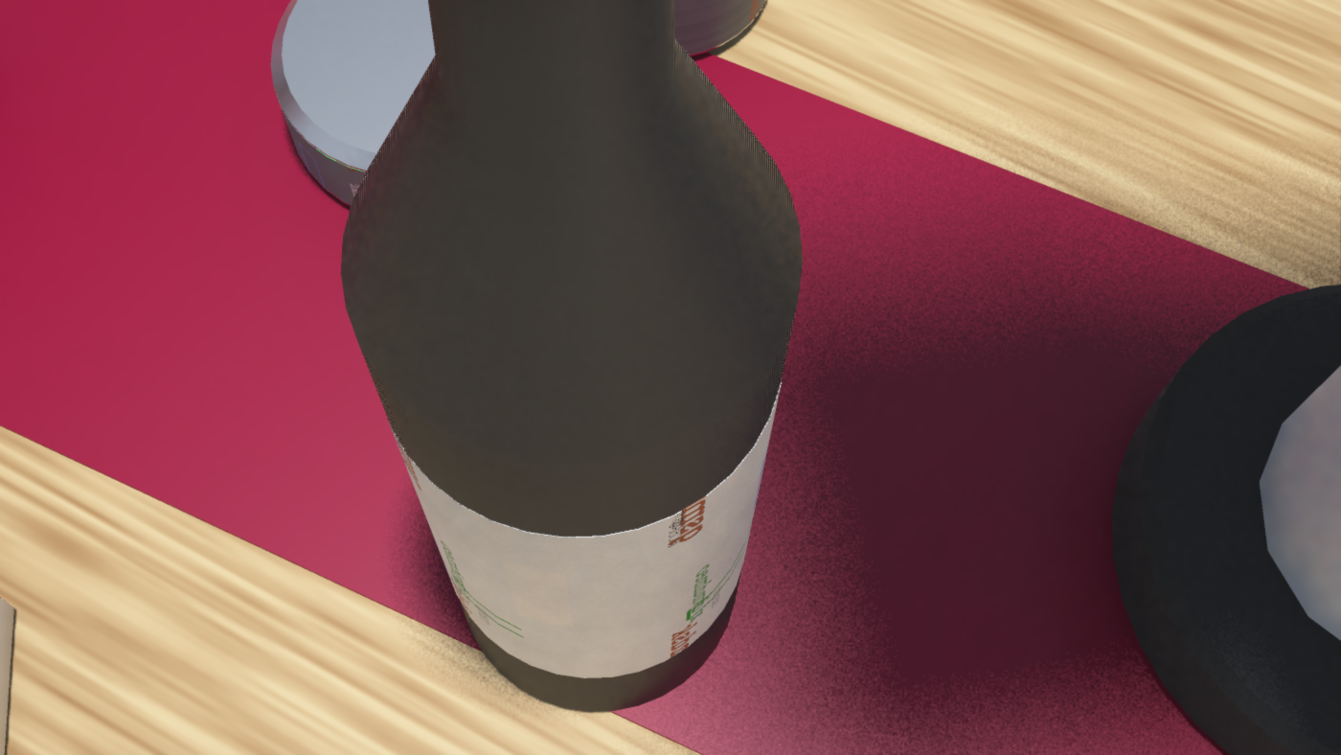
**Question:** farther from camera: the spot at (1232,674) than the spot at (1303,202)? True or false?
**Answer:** False

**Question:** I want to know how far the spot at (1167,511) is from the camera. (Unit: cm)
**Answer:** 39.9 cm

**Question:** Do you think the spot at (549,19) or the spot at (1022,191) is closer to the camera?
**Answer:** The spot at (549,19)

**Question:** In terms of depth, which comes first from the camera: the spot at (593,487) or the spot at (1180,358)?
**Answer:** The spot at (593,487)

